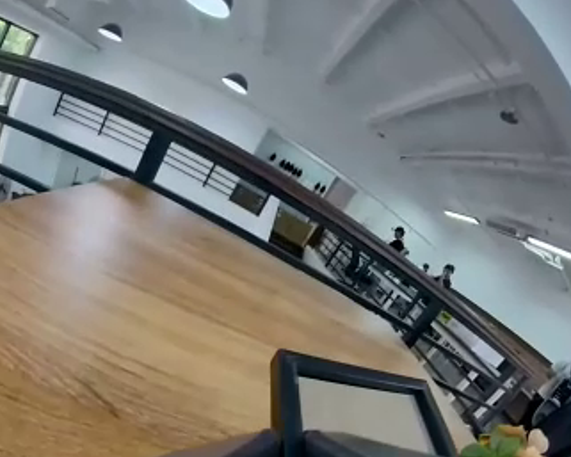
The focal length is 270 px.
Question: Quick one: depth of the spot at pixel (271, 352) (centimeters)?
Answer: 32.8

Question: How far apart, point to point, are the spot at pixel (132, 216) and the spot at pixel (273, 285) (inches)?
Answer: 12.6

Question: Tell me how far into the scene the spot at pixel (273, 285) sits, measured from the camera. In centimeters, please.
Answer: 57.6

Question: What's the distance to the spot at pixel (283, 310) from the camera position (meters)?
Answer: 0.483

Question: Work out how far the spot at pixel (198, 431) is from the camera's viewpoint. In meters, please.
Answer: 0.164

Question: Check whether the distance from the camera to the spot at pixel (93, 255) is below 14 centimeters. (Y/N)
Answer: N

